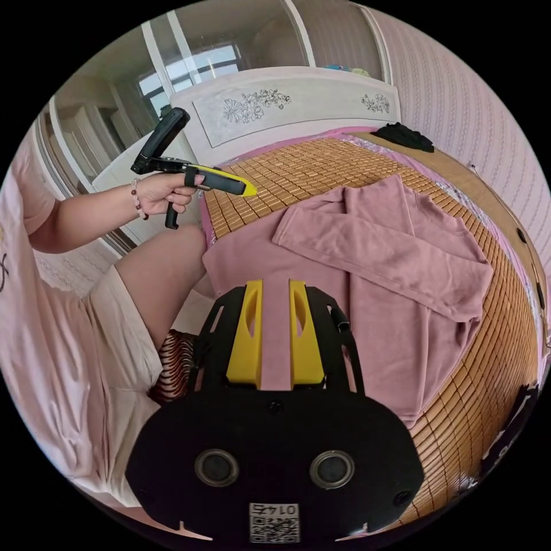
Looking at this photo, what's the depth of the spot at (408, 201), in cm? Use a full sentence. Relative to the camera, the spot at (408, 201) sits at a depth of 37.5 centimeters.
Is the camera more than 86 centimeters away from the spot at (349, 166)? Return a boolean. false
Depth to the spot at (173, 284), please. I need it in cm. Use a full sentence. Looking through the camera, the spot at (173, 284) is about 38.9 centimeters away.
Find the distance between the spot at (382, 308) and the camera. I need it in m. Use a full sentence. The camera is separated from the spot at (382, 308) by 0.258 meters.
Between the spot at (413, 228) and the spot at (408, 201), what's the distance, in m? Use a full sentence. Measured in 3D, the distance from the spot at (413, 228) to the spot at (408, 201) is 0.127 meters.
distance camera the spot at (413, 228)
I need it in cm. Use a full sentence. In camera coordinates, the spot at (413, 228) has a depth of 33.8 centimeters.
